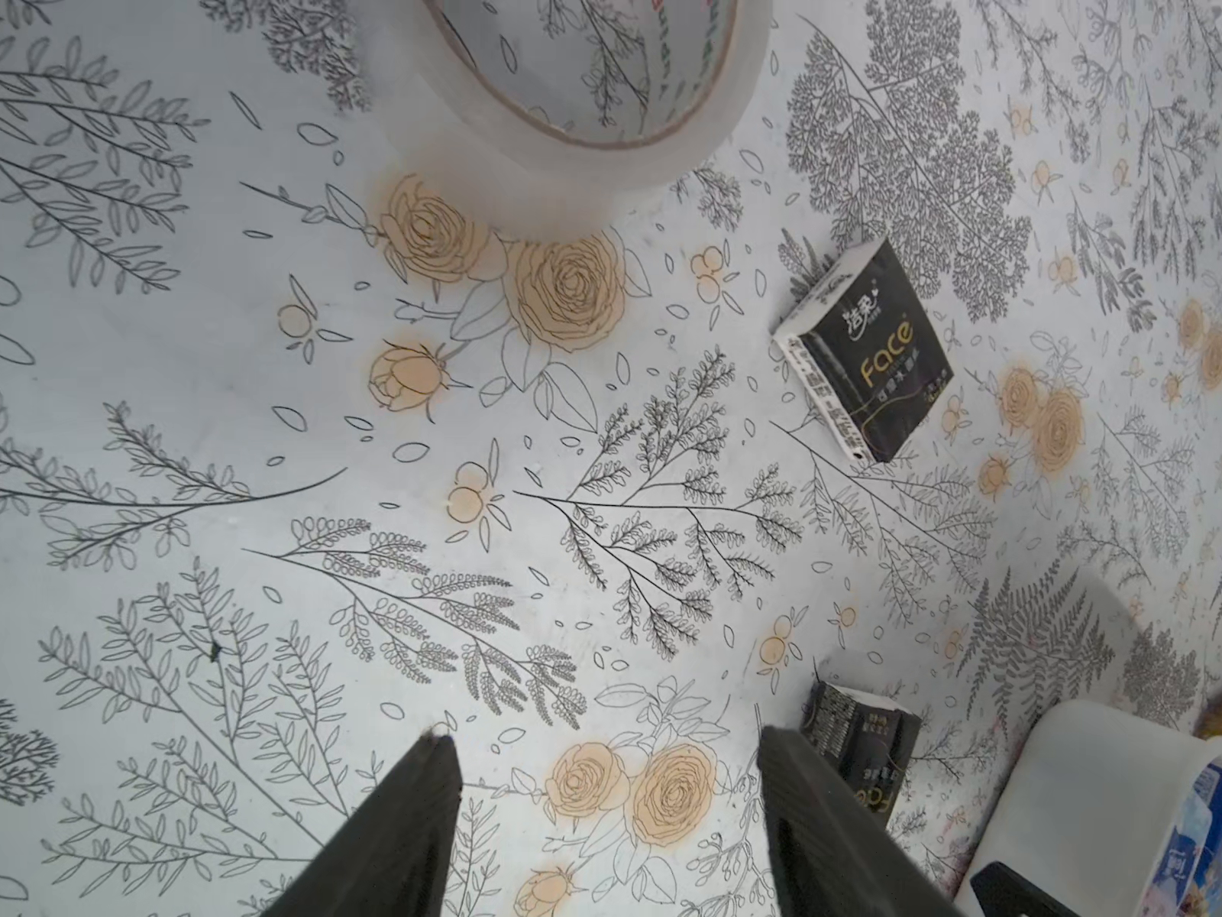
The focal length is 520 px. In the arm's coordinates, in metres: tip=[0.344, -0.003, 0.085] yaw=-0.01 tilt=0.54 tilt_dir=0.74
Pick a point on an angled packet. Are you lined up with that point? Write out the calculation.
Angled packet: pixel (866, 349)
Where the gripper would land: (501, 604)
Error right in the picture ≈ 0.125 m
Error up in the picture ≈ 0.077 m
Picture right, in the arm's axes = (cos(yaw), sin(yaw)) = (cos(-0.01), sin(-0.01)) = (1.000, -0.010)
Picture up, in the arm's axes = (-sin(yaw), cos(yaw)) = (0.010, 1.000)
Move = error right * picture right + error up * picture up = 0.125 * (1.000, -0.010) + 0.077 * (0.010, 1.000) = (0.126, 0.076) m
Target = tip + move = (0.344, -0.003) + (0.126, 0.076) = (0.470, 0.073) m
Distance to move = sqrt(0.126^2 + 0.076^2) = 0.147 m
Lined up (within 0.02 m)? 0.147 >= 0.02, so no
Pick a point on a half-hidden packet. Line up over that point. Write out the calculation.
Half-hidden packet: pixel (861, 745)
Where the gripper would land: (501, 604)
Error right in the picture ≈ 0.137 m
Error up in the picture ≈ -0.068 m
Picture right, in the arm's axes = (cos(yaw), sin(yaw)) = (cos(-0.01), sin(-0.01)) = (1.000, -0.010)
Picture up, in the arm's axes = (-sin(yaw), cos(yaw)) = (0.010, 1.000)
Move = error right * picture right + error up * picture up = 0.137 * (1.000, -0.010) + (-0.068) * (0.010, 1.000) = (0.136, -0.069) m
Target = tip + move = (0.344, -0.003) + (0.136, -0.069) = (0.480, -0.072) m
Distance to move = sqrt(0.136^2 + (-0.069)^2) = 0.153 m
Lined up before the move (within 0.02 m)? 0.153 >= 0.02, so no
